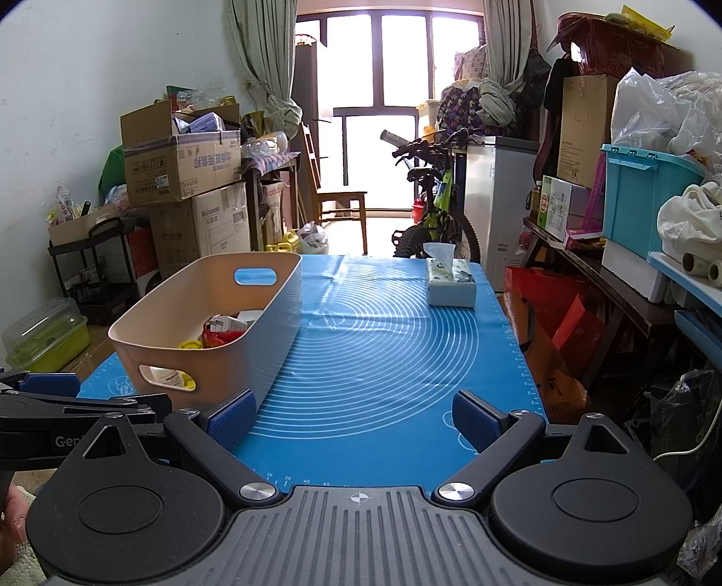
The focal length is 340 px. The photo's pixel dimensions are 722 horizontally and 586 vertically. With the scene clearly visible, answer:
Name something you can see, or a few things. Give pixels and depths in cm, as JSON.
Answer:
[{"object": "blue mat", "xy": [384, 352], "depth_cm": 49.3}, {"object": "beige basket", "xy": [271, 325], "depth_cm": 38.6}, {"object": "tissue box", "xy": [451, 284], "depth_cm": 59.1}]

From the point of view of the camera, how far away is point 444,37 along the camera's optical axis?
92.30 inches

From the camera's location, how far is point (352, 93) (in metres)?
2.773

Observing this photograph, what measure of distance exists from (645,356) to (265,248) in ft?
5.819

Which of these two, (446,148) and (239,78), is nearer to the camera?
(446,148)

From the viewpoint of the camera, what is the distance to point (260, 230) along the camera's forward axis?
160.0 cm

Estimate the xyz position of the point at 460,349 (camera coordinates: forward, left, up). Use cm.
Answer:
(49.6, -15.3, -4.8)

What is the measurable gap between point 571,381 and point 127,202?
1.671 m

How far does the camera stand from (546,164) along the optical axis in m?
1.169

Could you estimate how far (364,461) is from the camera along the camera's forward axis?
0.321 meters

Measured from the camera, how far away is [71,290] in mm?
999

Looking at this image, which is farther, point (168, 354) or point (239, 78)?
point (239, 78)

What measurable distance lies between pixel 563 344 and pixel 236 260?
0.924m

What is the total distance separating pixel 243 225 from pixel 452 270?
1.103m

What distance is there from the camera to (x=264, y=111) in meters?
1.803

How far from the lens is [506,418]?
97 millimetres

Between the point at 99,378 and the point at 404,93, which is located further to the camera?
the point at 404,93

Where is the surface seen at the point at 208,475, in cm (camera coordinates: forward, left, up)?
(6.2, 3.3, -3.4)
